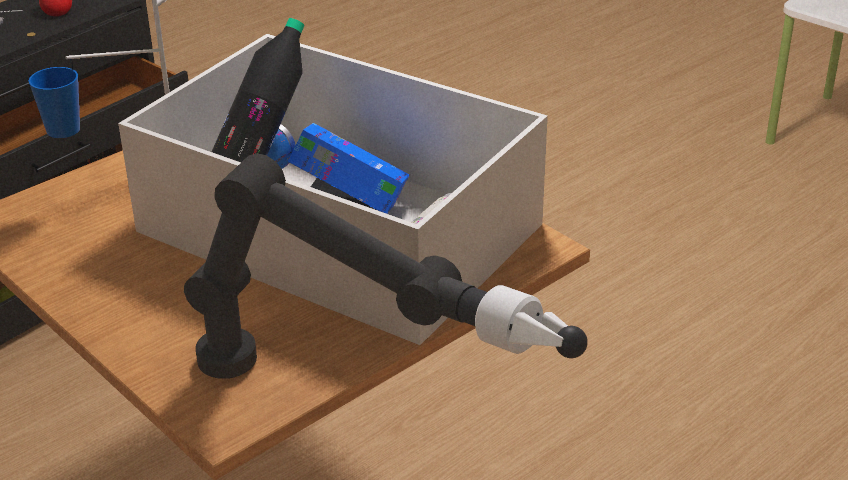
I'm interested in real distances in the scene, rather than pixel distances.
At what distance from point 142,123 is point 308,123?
383 mm

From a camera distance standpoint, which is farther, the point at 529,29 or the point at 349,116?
the point at 529,29

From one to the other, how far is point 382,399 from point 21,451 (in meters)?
0.834

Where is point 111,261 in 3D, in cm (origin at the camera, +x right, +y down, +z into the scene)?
(-53.7, 3.7, 226.0)

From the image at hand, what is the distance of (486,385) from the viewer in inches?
124.46

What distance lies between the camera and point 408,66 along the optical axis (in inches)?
178.54

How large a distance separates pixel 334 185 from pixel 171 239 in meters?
0.299

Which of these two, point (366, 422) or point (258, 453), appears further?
point (366, 422)

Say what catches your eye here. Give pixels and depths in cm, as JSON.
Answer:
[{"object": "ball", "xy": [572, 342], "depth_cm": 170.5}, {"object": "bottle", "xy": [263, 96], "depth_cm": 220.1}]

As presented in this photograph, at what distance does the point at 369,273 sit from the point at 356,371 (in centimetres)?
23.4

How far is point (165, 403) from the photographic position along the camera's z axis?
6.425ft

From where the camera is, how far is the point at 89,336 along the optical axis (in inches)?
82.33

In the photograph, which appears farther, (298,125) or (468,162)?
(298,125)

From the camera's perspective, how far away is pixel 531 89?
4.388 m

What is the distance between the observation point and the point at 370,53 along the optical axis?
4620 millimetres

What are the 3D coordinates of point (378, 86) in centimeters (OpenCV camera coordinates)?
(-8.2, -27.8, 238.0)

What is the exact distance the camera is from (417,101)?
7.695 feet

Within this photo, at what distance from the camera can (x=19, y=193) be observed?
2.442 metres
